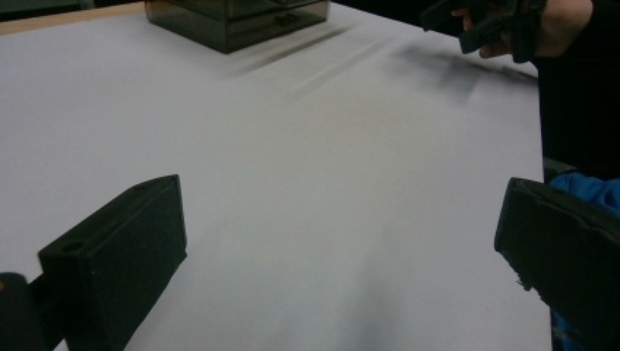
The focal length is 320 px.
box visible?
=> yep
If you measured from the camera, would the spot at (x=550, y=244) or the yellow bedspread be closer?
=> I can't tell, because I don't see any yellow bedspread.
